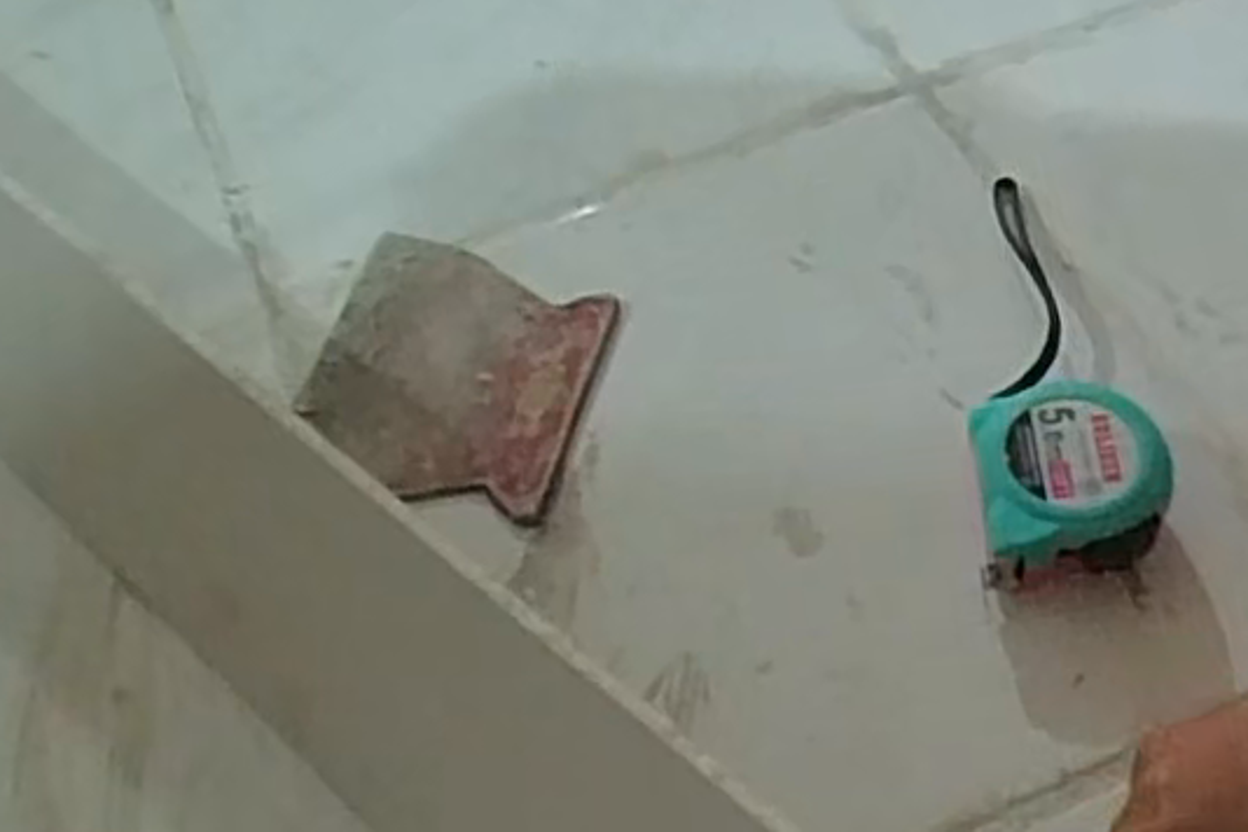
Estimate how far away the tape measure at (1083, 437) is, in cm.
55.6
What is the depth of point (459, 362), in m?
0.580
